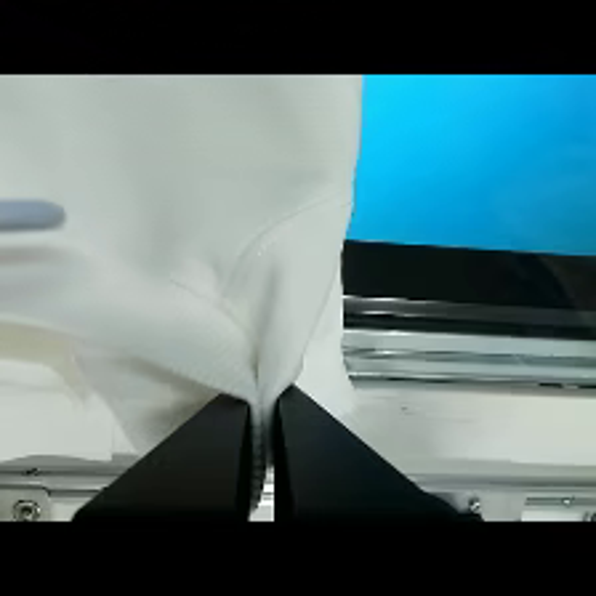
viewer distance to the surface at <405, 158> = 41.1 cm
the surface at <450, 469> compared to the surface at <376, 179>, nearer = The surface at <376, 179>
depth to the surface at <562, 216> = 43.2 cm
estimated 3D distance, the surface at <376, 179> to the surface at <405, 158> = 2.4 cm
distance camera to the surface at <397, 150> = 40.9 cm
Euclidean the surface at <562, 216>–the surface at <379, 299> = 14.0 cm
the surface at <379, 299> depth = 44.8 cm
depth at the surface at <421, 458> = 50.0 cm
